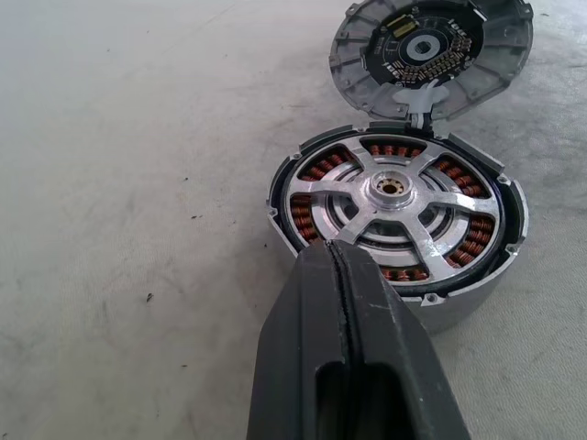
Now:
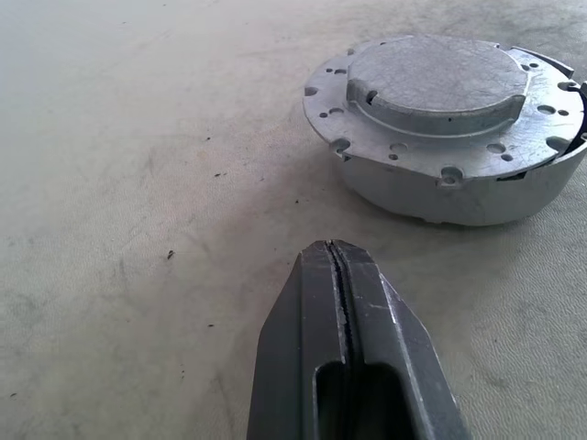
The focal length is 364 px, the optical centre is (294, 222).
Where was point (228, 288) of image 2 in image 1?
[201, 330]
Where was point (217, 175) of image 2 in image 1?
[194, 217]
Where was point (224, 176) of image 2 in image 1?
[200, 218]
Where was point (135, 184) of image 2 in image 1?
[117, 225]
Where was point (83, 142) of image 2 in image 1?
[67, 180]
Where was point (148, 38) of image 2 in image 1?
[131, 70]
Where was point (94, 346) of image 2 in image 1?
[79, 387]
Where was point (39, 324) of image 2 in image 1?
[27, 366]
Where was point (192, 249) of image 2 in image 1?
[168, 292]
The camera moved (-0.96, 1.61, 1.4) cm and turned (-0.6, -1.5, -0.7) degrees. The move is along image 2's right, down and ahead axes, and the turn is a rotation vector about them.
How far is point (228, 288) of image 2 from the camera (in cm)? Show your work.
Same point in image 1: (201, 330)
Lens distortion: small
Without the rotation = (201, 330) rotated by (0.6, 1.5, 0.7) degrees = (210, 324)
Disparity in y = 324 - 288 = 36 px
Pixels from centre = 324 - 222 = 102 px
Depth = (focal length × move down - pixels from centre × move ahead) / disparity = (364 × 1.61 - 102 × 1.4) / 36 = (586.04 - 142.8) / 36 = 443.24 / 36 = 12.3 cm
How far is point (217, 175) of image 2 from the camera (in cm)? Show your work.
Same point in image 1: (194, 217)
Lens distortion: small
Without the rotation = (194, 217) rotated by (0.6, 1.5, 0.7) degrees = (204, 212)
Disparity in y = 212 - 175 = 37 px
Pixels from centre = 212 - 222 = -10 px
Depth = (focal length × move down - pixels from centre × move ahead) / disparity = (364 × 1.61 - (-10) × 1.4) / 37 = (586.04 - (-14)) / 37 = 600.04 / 37 = 16.2 cm
